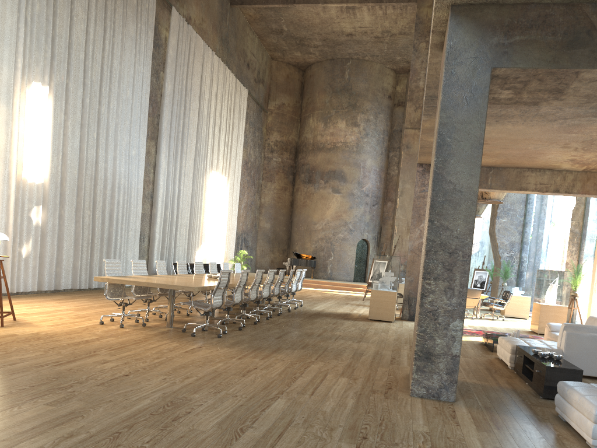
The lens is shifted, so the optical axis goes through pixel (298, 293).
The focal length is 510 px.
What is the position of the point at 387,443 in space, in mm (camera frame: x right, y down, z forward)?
(655, 1099, 3749)

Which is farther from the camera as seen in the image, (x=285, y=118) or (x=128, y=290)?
(x=285, y=118)

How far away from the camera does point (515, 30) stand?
15.9 feet

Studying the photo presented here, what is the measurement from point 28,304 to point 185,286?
418cm

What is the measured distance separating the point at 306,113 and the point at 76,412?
2584cm

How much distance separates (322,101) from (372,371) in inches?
903

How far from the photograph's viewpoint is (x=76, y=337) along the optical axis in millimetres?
6755

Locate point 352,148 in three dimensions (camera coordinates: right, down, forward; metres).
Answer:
(2.75, -7.39, 26.16)

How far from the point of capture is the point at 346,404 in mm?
4683

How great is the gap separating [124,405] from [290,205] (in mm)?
25108

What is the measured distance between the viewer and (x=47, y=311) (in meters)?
8.91

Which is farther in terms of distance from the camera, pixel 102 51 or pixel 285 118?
pixel 285 118

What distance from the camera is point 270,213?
27671mm

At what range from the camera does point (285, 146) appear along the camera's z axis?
27730mm

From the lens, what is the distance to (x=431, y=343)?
5.13m

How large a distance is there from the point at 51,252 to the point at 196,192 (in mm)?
7949

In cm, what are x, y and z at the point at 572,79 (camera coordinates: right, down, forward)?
(267, -209, 499)

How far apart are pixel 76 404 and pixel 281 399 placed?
67.5 inches

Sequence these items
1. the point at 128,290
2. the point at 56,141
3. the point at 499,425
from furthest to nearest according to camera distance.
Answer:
the point at 128,290
the point at 56,141
the point at 499,425

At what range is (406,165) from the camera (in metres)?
19.3

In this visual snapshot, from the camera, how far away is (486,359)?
26.0 feet

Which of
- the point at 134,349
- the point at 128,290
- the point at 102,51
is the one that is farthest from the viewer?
the point at 128,290

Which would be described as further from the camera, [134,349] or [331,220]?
[331,220]
